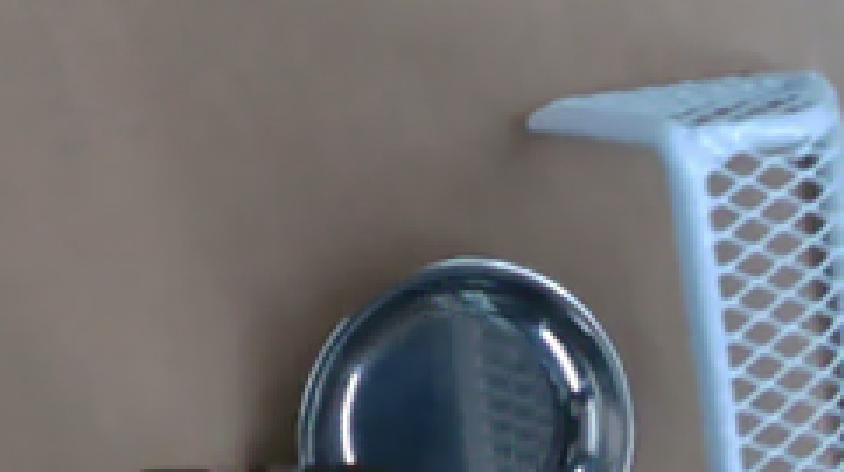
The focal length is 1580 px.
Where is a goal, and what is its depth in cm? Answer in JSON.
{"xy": [761, 340], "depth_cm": 30.0}
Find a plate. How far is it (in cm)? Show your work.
Location: (467, 410)
Edges: (328, 343), (631, 427)
Size in pixels = sqrt((631 - 328)^2 + (427 - 343)^2) = 314 px
Actual size ≈ 5.9 cm
Distance = focal length * actual size / size in pixels = 1580 * 5.9 / 314 = 29.7 cm
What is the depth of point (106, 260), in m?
0.280
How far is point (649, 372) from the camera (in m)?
0.298
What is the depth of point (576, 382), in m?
0.291
